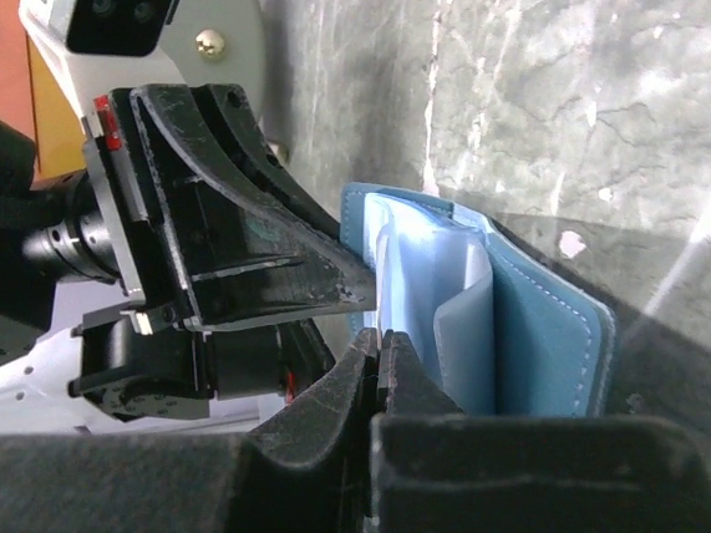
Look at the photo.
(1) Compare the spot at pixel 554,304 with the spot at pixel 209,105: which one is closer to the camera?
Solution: the spot at pixel 554,304
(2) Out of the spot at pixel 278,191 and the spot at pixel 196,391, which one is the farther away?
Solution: the spot at pixel 196,391
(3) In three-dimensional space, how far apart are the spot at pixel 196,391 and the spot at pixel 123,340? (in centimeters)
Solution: 6.2 cm
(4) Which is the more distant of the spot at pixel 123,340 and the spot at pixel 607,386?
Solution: the spot at pixel 123,340
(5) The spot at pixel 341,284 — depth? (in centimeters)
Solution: 21.1 cm
